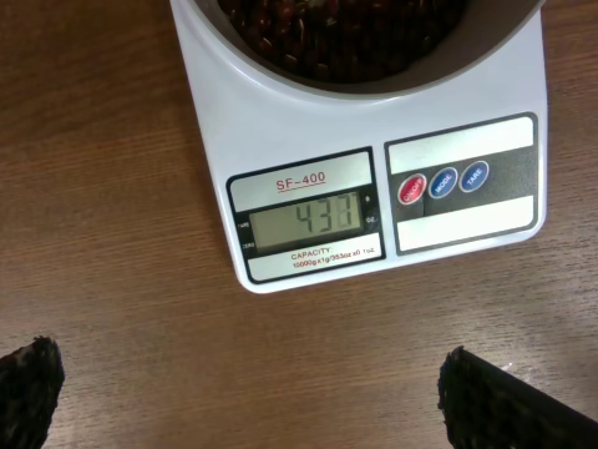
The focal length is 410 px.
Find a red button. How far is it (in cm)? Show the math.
Position in the image: (414, 186)
Edge pixels: (399, 202), (424, 177)
Size in pixels = √((424 - 399)² + (202 - 177)²) = 35 px
Physical size ≈ 1.6 cm
Depth = focal length · physical size / size in pixels = 410 · 1.6 / 35 = 18.7 cm
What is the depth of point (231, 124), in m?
0.18
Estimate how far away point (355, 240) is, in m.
0.20
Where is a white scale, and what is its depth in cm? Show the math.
Position in the image: (366, 186)
Edge pixels: (204, 146), (546, 146)
Size in pixels = 546 - 204 = 342 px
Physical size ≈ 15.5 cm
Depth = focal length · physical size / size in pixels = 410 · 15.5 / 342 = 18.6 cm
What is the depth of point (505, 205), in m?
0.19
